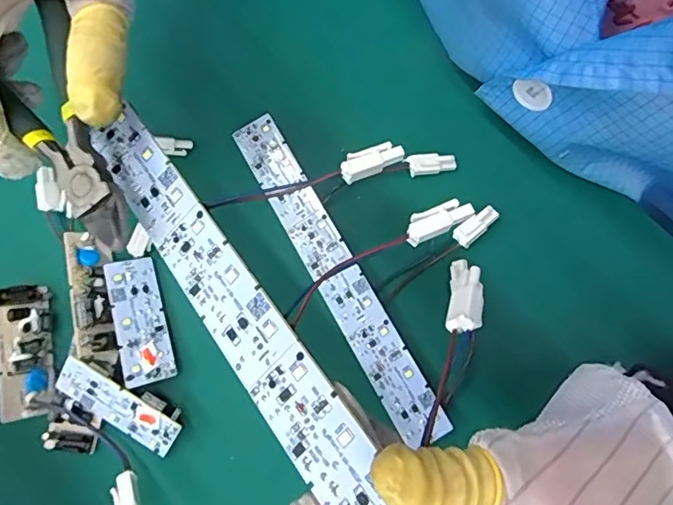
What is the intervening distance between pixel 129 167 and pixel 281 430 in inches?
4.60

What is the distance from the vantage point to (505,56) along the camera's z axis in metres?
0.259

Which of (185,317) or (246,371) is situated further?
(185,317)

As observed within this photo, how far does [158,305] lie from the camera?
303 millimetres

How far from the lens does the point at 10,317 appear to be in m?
0.297

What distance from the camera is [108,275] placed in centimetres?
29.8

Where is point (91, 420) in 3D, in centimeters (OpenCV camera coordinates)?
(-12.3, 8.3, 29.8)

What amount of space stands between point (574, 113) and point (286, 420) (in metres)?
0.183

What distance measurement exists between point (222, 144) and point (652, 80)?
225 mm

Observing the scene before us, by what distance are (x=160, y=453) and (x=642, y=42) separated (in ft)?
0.928

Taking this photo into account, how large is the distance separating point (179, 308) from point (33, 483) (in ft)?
0.346

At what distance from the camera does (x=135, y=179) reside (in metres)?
0.218

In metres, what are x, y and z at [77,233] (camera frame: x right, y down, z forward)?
(-0.137, -0.011, 0.302)

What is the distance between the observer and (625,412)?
18.7cm

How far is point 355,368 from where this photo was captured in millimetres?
288

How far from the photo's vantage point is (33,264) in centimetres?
32.0

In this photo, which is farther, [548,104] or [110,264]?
[110,264]

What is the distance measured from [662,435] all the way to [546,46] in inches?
6.14

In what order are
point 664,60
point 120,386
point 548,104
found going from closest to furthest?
point 664,60
point 548,104
point 120,386

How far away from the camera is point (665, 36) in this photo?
0.575 feet

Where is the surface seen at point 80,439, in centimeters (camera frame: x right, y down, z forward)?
(-12.6, 9.0, 29.4)

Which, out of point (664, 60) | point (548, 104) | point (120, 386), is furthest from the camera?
point (120, 386)
